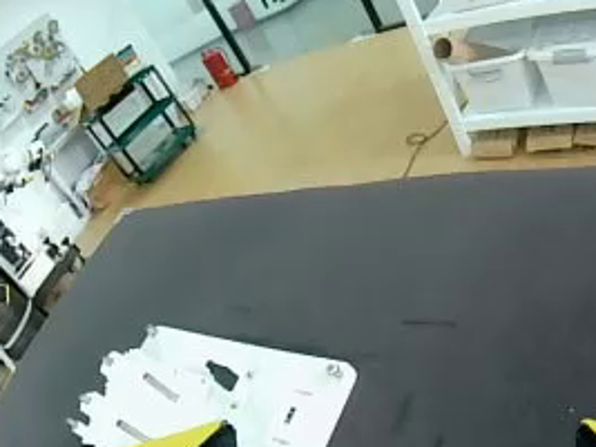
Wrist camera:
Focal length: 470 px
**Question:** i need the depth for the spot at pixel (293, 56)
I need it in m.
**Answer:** The spot at pixel (293, 56) sits about 3.58 m away.

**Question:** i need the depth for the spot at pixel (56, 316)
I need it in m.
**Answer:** The spot at pixel (56, 316) sits about 0.81 m away.

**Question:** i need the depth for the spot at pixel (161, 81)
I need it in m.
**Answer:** The spot at pixel (161, 81) sits about 3.48 m away.

